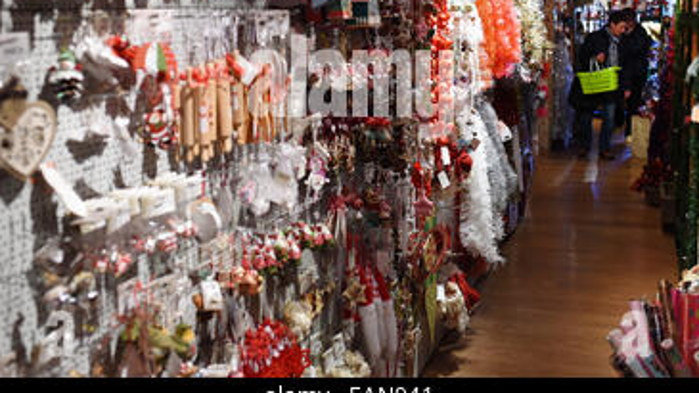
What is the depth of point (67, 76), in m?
1.890
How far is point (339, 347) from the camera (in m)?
3.293
